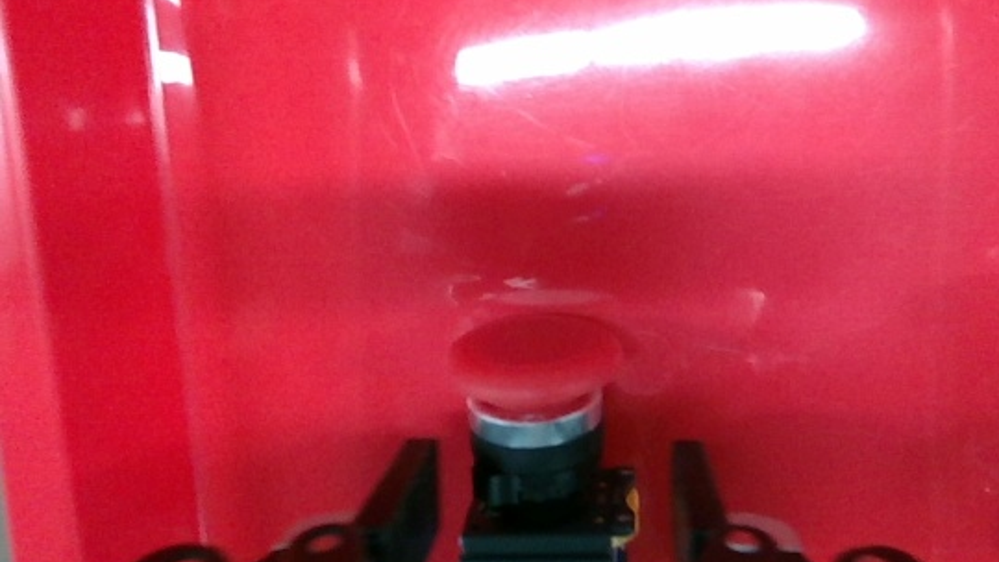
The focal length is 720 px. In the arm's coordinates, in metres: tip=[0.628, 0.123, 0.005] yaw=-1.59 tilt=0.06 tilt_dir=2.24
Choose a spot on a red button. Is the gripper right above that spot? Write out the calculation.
Red button: at (537, 446)
Spot straight below the gripper: (552, 476)
Error right in the image: about -0.001 m
Error up in the image: about 0.016 m
Image right, in the arm's axes = (cos(yaw), sin(yaw)) = (cos(-1.59), sin(-1.59)) = (-0.019, -1.000)
Image up, in the arm's axes = (-sin(yaw), cos(yaw)) = (1.000, -0.019)
Move = error right * image right + error up * image up = -0.001 * (-0.019, -1.000) + 0.016 * (1.000, -0.019) = (0.016, 0.001) m
Target = tip + move = (0.628, 0.123) + (0.016, 0.001) = (0.644, 0.124) m
Distance to move = sqrt(0.016^2 + 0.001^2) = 0.016 m
Lined up (within 0.02 m)? 0.016 < 0.02, so yes
